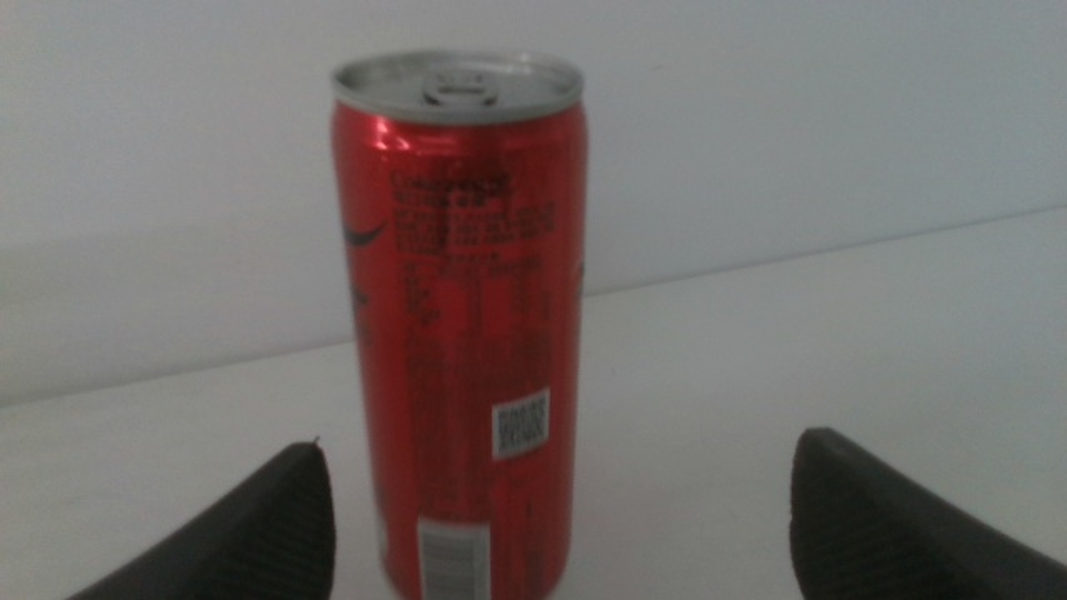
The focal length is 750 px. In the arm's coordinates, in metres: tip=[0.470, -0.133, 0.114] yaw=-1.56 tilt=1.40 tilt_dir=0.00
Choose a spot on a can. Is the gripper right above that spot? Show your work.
Can: pixel (462, 317)
Spot straight below the gripper: below the image
Gap right in the image ≈ -0.020 m
Gap up in the image ≈ 0.051 m
Image right, in the arm's axes = (cos(yaw), sin(yaw)) = (cos(-1.56), sin(-1.56)) = (0.011, -1.000)
Image up, in the arm's axes = (-sin(yaw), cos(yaw)) = (1.000, 0.011)
Move = gap right × image right + gap up × image up = -0.020 × (0.011, -1.000) + 0.051 × (1.000, 0.011) = (0.051, 0.021) m
Goal = tip + move = (0.470, -0.133) + (0.051, 0.021) = (0.521, -0.112) m
Length of the move = √(0.051² + 0.021²) = 0.055 m
Lined up (within 0.02 m)? 0.055 ≥ 0.02, so no
